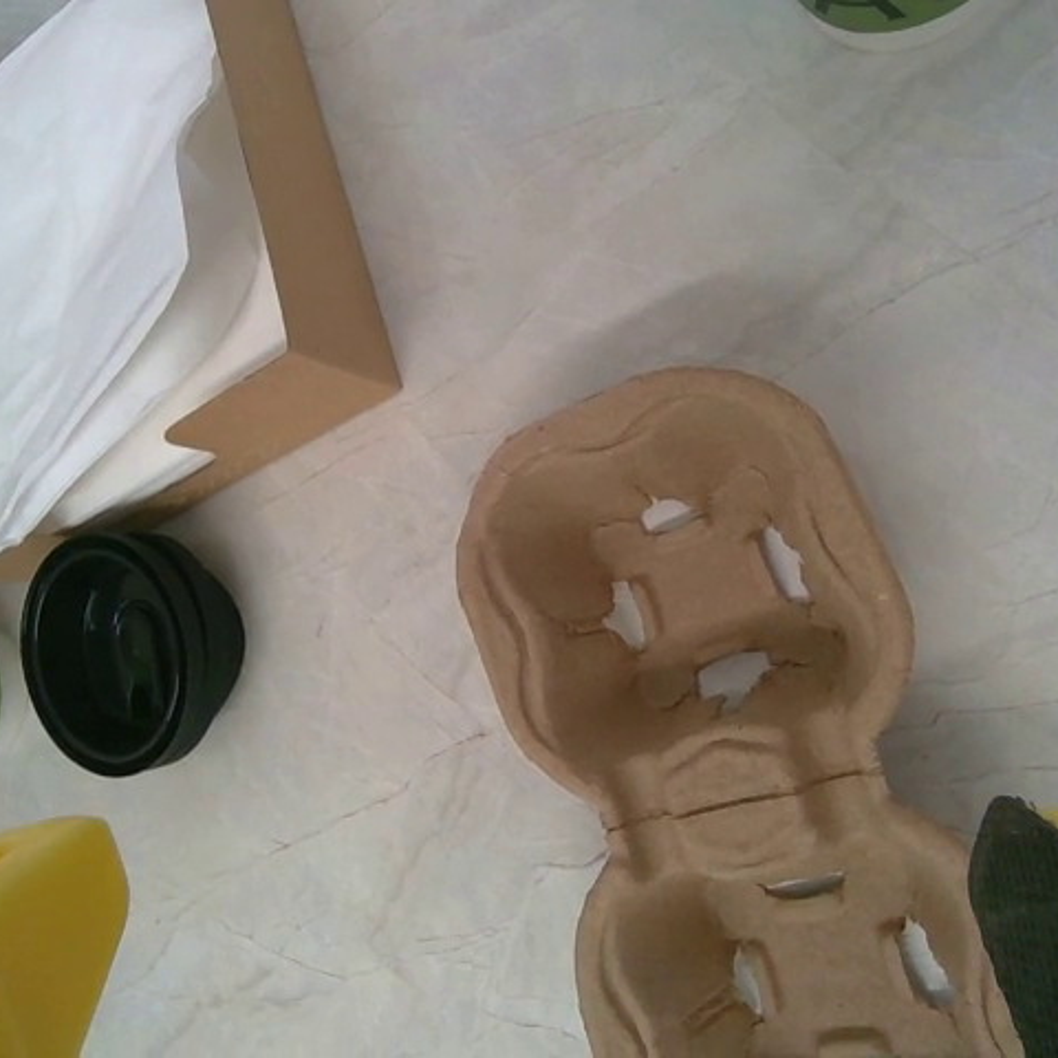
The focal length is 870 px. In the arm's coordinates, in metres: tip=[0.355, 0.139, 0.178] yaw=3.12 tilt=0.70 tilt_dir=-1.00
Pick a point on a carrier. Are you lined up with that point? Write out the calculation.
Carrier: pixel (693, 598)
Spot straight below the gripper: (779, 728)
Offset right in the picture ≈ -0.031 m
Offset up in the picture ≈ 0.032 m
Picture right, in the arm's axes = (cos(yaw), sin(yaw)) = (cos(3.12), sin(3.12)) = (-1.000, 0.022)
Picture up, in the arm's axes = (-sin(yaw), cos(yaw)) = (-0.022, -1.000)
Move = offset right × picture right + offset up × picture up = -0.031 × (-1.000, 0.022) + 0.032 × (-0.022, -1.000) = (0.030, -0.033) m
Target = tip + move = (0.355, 0.139) + (0.030, -0.033) = (0.385, 0.106) m
Length of the move = √(0.030² + (-0.033)²) = 0.045 m
Lined up (within 0.02 m)? 0.045 ≥ 0.02, so no
